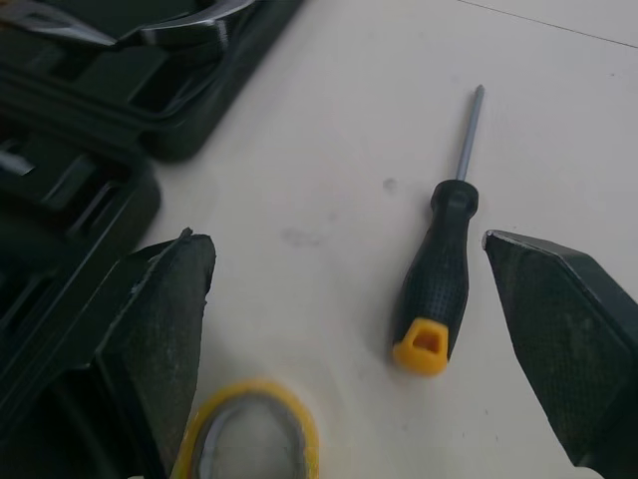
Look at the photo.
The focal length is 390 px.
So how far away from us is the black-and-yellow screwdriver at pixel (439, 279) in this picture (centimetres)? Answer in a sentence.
It's about 15.4 cm away.
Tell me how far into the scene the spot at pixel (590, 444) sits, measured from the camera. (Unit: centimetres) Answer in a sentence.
Its depth is about 6.3 cm.
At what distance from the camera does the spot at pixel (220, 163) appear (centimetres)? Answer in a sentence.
I'd say 20.6 cm.
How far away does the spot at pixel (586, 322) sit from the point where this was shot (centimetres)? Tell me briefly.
Depth: 6.3 cm.
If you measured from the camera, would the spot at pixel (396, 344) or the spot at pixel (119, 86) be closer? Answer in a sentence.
That would be the spot at pixel (396, 344).
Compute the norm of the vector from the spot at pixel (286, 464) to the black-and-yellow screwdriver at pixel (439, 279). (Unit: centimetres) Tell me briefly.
Straight line: 8.7 cm.
